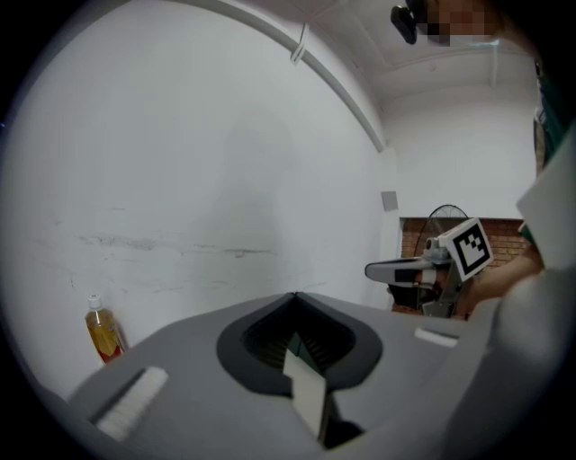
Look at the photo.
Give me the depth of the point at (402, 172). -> roughly 1100 millimeters
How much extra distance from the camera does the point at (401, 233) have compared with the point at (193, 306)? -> roughly 920 millimeters
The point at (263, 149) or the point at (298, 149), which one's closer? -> the point at (263, 149)
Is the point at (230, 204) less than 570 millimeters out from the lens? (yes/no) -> yes
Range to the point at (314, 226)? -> roughly 528 millimeters
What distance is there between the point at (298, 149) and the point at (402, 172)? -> roughly 1340 millimeters
